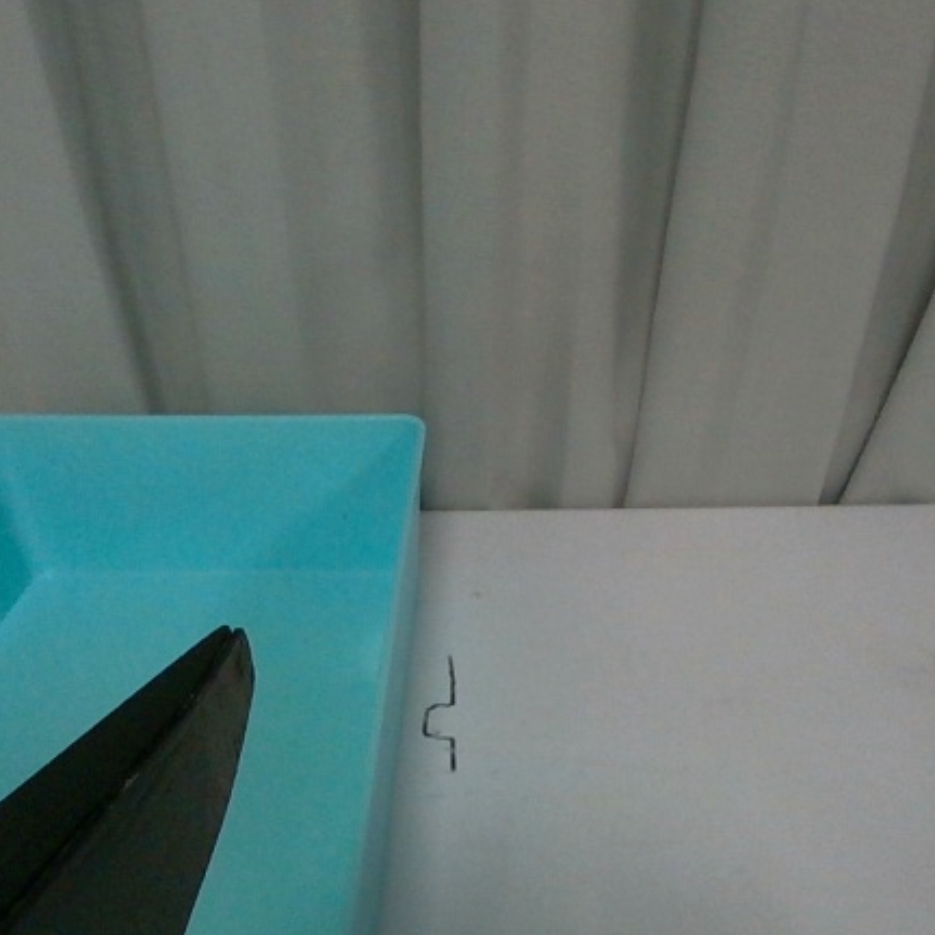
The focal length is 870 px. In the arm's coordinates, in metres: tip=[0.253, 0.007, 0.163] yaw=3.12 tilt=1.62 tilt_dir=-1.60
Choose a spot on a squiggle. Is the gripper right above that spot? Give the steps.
Squiggle: pixel (451, 674)
Spot straight below the gripper: below the picture
Error right in the picture ≈ -0.031 m
Error up in the picture ≈ 0.255 m
Picture right, in the arm's axes = (cos(yaw), sin(yaw)) = (cos(3.12), sin(3.12)) = (-1.000, 0.022)
Picture up, in the arm's axes = (-sin(yaw), cos(yaw)) = (-0.022, -1.000)
Move = error right · picture right + error up · picture up = -0.031 · (-1.000, 0.022) + 0.255 · (-0.022, -1.000) = (0.025, -0.256) m
Target = tip + move = (0.253, 0.007) + (0.025, -0.256) = (0.278, -0.249) m
Distance to move = √(0.025² + (-0.256)²) = 0.257 m
Lined up (within 0.02 m)? 0.257 ≥ 0.02, so no
